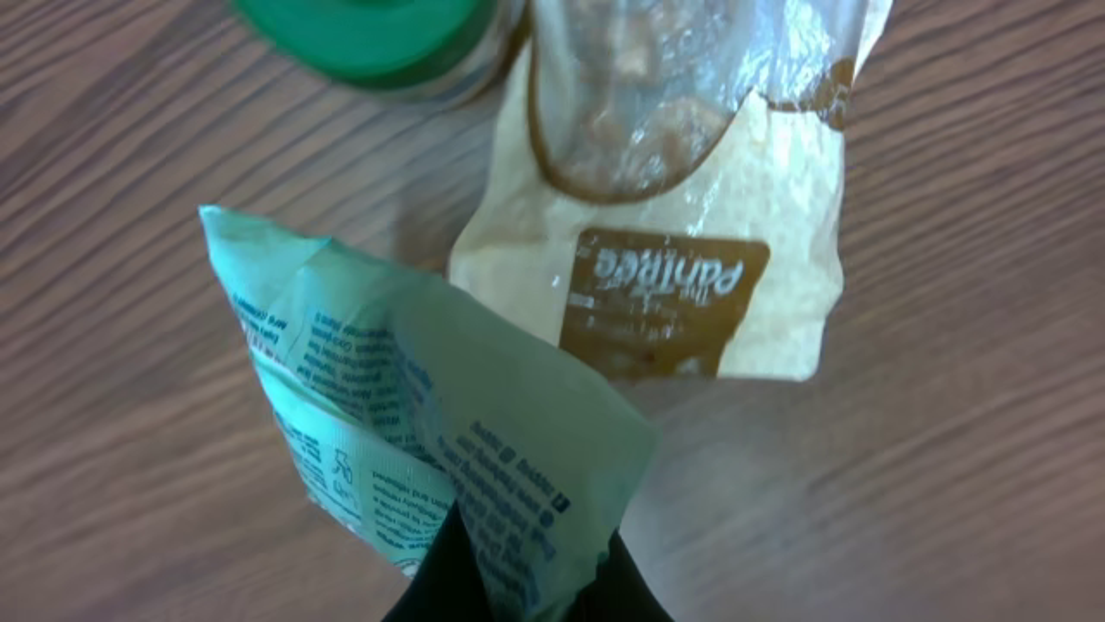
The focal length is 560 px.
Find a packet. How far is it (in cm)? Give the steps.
Location: (646, 247)
Edge pixels: (494, 146), (840, 204)
Apparent size = √((840 − 494)² + (204 − 146)²) = 351 px
True size ≈ 12.6 cm
Depth = focal length × true size / apparent size = 560 × 12.6 / 351 = 20.1 cm
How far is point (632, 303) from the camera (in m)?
0.212
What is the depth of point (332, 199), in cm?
21.6
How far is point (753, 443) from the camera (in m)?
0.244
